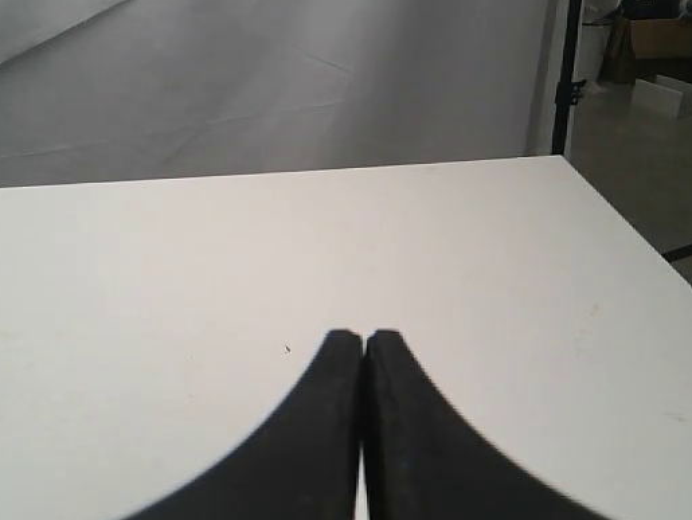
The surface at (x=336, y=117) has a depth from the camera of 119.7 cm.
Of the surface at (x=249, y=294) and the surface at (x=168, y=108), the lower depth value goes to the surface at (x=249, y=294).
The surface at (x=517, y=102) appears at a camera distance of 120.7 cm.
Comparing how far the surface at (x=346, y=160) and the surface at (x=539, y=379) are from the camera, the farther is the surface at (x=346, y=160).
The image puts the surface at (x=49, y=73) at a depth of 109.8 cm.
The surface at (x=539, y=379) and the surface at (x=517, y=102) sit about 89.4 cm from each other.
